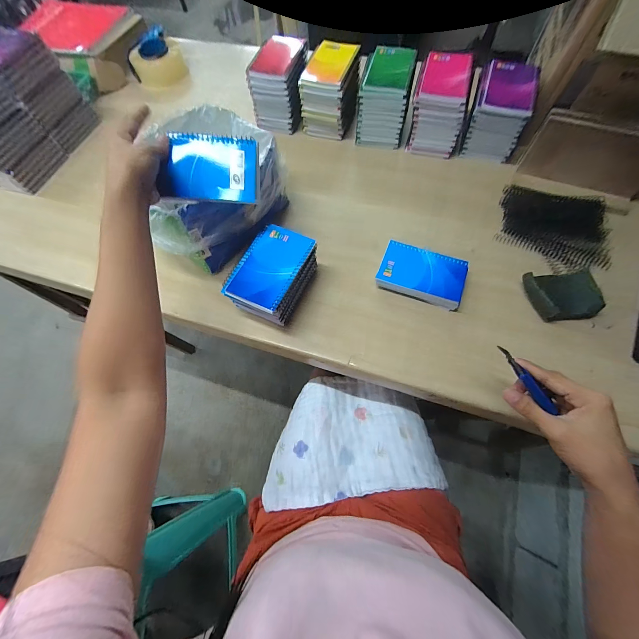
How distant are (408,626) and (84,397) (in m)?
0.309

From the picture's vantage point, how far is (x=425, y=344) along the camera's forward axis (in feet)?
1.441

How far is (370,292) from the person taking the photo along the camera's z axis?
1.549ft

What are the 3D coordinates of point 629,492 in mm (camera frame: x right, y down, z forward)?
(272, 151, 250)

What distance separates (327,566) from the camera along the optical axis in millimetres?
221

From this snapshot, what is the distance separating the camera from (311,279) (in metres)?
0.493

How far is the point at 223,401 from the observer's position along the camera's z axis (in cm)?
134.5

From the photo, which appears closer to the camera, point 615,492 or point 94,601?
point 94,601

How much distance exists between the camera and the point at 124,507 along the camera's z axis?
204 mm

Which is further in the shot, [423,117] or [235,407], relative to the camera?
[235,407]

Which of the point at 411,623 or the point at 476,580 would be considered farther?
the point at 476,580

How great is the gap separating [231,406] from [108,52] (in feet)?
4.145

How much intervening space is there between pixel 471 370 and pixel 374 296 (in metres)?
0.180

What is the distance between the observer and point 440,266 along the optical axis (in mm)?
461

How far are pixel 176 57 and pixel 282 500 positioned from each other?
114.0cm

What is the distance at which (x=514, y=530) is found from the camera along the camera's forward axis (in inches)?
39.60

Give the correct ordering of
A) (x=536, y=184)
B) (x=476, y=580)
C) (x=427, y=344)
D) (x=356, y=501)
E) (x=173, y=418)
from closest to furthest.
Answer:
(x=427, y=344), (x=356, y=501), (x=536, y=184), (x=476, y=580), (x=173, y=418)

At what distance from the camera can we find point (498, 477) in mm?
1144

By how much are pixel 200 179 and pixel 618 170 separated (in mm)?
685

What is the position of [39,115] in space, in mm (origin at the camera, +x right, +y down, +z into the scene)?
(-627, -457, 638)

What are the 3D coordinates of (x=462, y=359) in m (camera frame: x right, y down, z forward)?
(0.215, 0.060, 0.430)

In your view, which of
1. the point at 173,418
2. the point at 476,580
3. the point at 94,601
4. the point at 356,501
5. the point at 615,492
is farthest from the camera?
the point at 173,418

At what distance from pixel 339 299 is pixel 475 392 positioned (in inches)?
9.55
